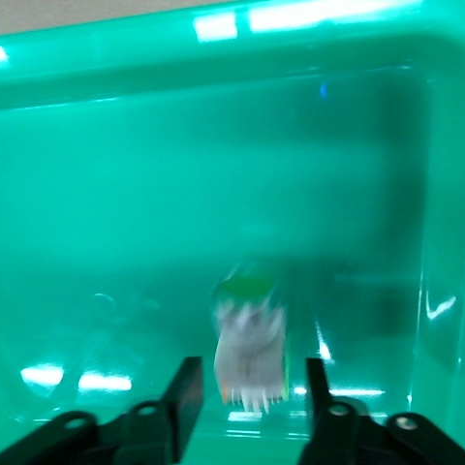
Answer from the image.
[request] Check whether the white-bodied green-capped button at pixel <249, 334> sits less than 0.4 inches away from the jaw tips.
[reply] No
